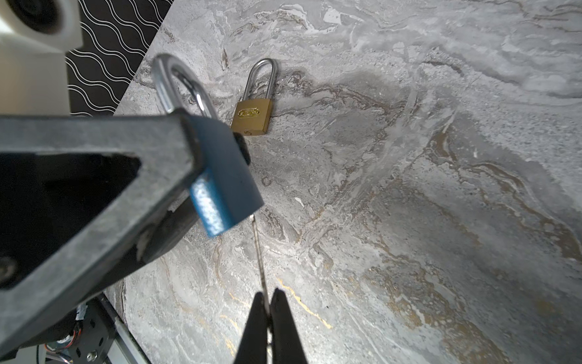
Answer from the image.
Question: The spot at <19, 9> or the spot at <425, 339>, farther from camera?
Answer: spot at <425, 339>

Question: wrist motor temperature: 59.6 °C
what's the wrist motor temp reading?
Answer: 59.6 °C

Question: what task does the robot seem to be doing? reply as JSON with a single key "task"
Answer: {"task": "inserting a thin metal key or pick into a padlock"}

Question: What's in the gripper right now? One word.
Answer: padlock

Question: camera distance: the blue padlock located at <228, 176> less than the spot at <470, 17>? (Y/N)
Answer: Y

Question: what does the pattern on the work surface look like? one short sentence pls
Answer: It has a grey marble-like pattern with swirling veins and brownish streaks.

